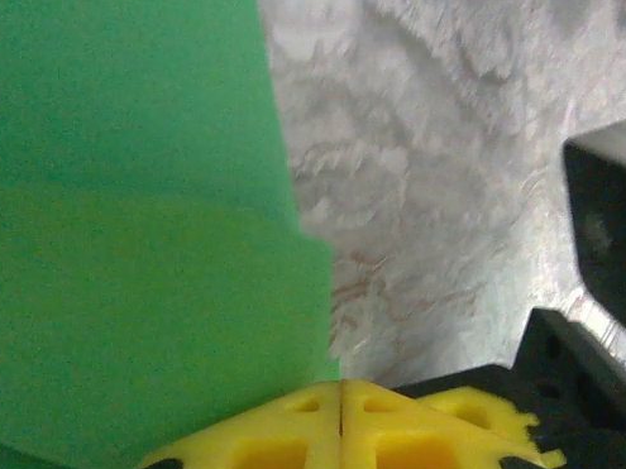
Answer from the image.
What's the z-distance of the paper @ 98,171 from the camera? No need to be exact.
Approx. 7 cm.
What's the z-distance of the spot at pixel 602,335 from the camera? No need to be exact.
Approx. 48 cm.
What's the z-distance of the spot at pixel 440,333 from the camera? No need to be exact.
Approx. 17 cm.
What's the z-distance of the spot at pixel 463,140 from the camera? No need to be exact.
Approx. 15 cm.
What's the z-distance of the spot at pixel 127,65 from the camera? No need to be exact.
Approx. 7 cm.
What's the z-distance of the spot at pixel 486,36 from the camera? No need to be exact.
Approx. 14 cm.
